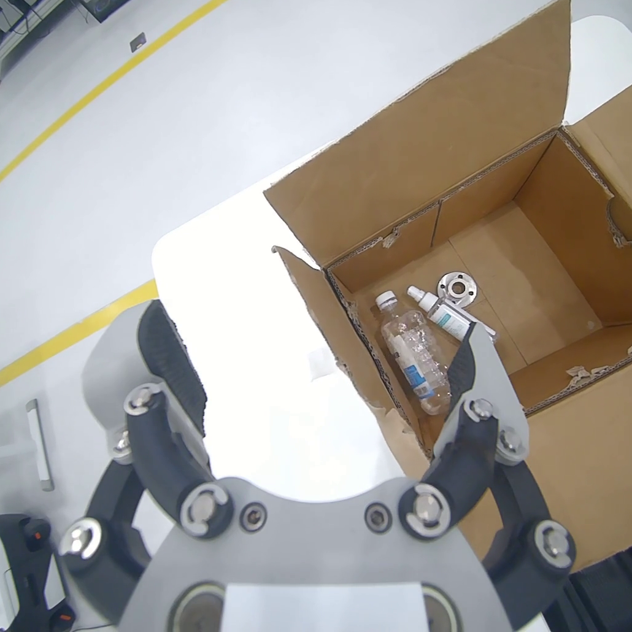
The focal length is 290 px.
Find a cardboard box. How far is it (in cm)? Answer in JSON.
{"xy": [587, 232], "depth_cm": 34.0}
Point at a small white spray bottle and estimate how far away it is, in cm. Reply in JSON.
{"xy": [440, 311], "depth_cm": 42.7}
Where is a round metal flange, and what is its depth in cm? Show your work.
Location: (456, 286)
Edges: (440, 279), (476, 296)
Size in pixels = √((476 − 440)² + (296 − 279)²) = 40 px
Actual size ≈ 6.0 cm
Depth = focal length × actual size ÷ size in pixels = 290 × 6.0 ÷ 40 = 43.5 cm
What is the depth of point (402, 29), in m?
1.208
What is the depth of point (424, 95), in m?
0.234
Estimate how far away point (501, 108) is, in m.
0.263
